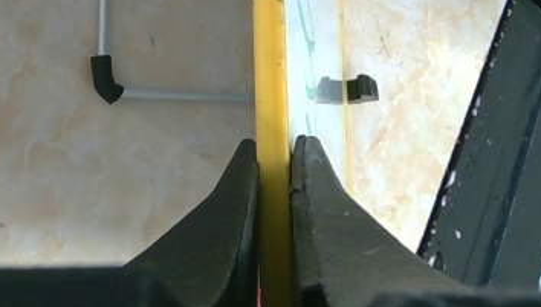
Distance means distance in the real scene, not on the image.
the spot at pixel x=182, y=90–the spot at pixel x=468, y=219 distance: 242mm
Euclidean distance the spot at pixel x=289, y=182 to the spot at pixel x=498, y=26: 457mm
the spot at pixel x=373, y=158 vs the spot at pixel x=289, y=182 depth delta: 320mm
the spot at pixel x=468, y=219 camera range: 490mm
